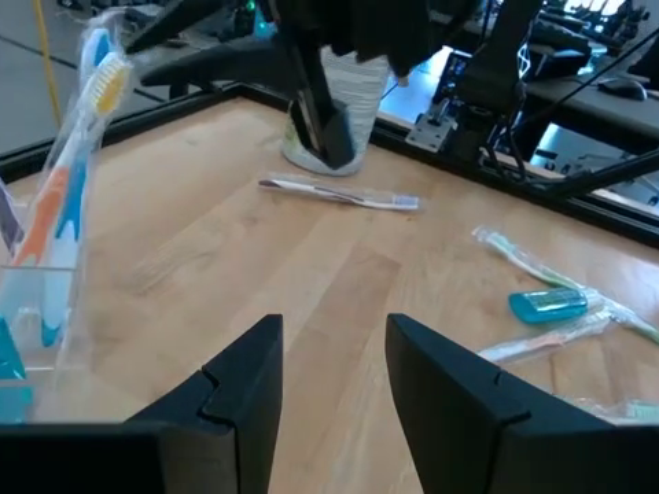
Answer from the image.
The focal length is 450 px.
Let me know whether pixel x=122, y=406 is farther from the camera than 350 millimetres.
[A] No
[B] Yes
A

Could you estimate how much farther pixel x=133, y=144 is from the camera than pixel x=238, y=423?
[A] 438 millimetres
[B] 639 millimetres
A

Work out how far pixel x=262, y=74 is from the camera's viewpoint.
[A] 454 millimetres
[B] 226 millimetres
B

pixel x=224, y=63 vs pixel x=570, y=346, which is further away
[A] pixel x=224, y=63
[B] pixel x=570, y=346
B

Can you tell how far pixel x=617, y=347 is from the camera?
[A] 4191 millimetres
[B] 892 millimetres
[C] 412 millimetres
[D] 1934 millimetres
C

